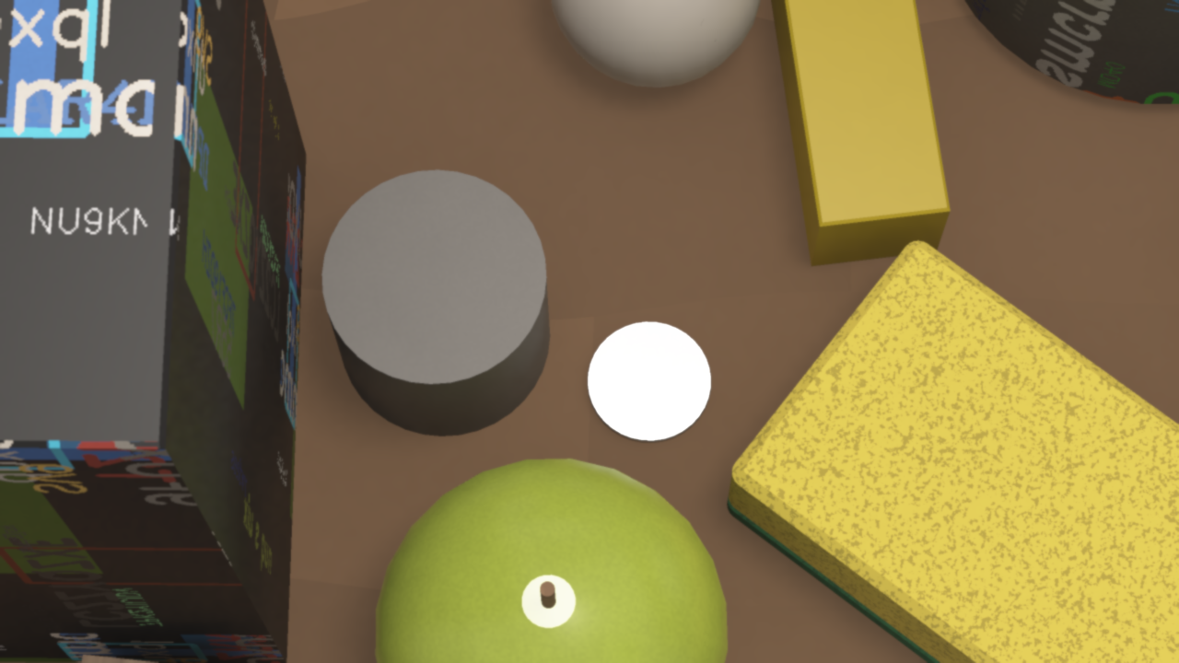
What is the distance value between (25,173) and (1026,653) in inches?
8.00

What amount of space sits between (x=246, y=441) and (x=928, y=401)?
12.4 centimetres

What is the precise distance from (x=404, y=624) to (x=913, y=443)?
96 mm

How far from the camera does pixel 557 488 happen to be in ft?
1.66

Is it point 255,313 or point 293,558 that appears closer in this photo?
point 255,313

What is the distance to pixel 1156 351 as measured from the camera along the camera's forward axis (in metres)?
0.56

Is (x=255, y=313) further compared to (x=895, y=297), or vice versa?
(x=895, y=297)

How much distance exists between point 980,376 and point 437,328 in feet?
0.32

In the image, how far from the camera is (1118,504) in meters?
0.53

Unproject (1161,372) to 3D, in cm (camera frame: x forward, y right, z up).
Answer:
(56.2, 10.6, -0.8)

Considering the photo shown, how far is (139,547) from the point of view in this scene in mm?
454

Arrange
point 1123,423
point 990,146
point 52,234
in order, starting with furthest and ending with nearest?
point 990,146, point 1123,423, point 52,234

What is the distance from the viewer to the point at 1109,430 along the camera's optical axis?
20.90 inches

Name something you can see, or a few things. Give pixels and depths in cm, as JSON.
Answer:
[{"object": "cylinder", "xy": [438, 302], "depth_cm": 52.9}]

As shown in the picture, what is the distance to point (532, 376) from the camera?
554 millimetres

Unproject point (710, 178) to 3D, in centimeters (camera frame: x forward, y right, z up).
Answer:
(57.4, 2.3, 2.9)

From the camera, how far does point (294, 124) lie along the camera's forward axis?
55.3 centimetres

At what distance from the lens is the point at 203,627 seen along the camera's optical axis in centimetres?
51.4
